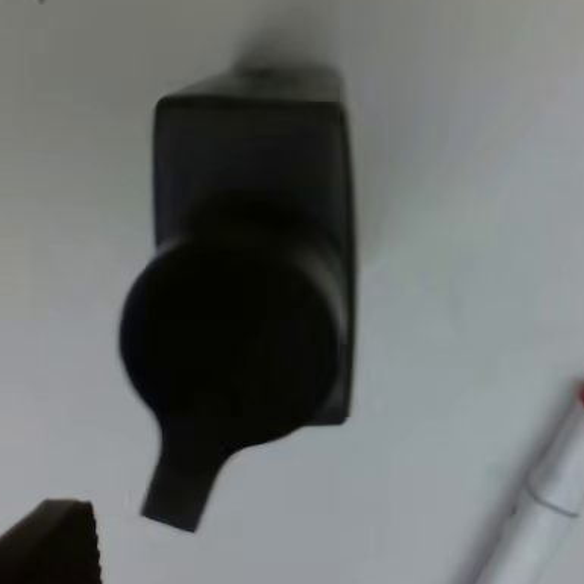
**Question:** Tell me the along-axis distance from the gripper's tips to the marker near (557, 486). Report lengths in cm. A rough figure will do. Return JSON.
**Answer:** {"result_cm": 14}

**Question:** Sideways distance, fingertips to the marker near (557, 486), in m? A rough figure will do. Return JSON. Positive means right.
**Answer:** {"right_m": 0.06}

